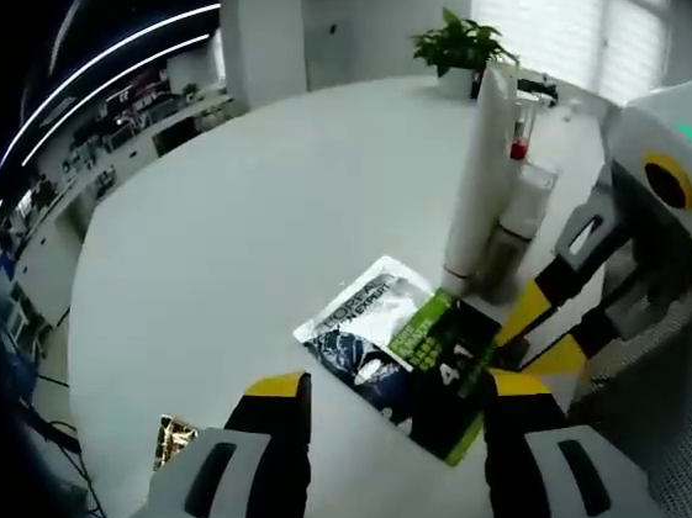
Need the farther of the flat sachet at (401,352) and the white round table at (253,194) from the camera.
white round table
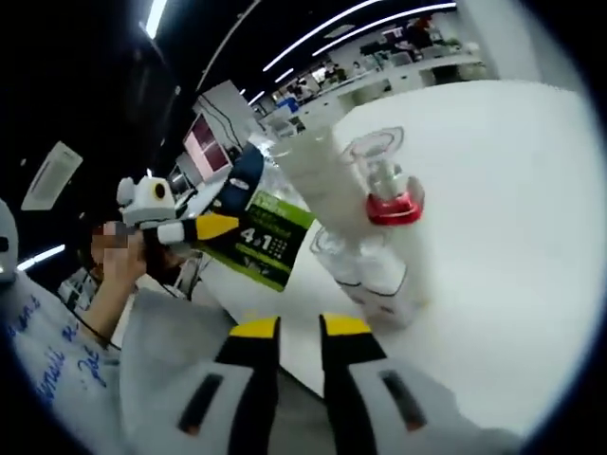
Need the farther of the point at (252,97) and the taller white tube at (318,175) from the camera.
point at (252,97)
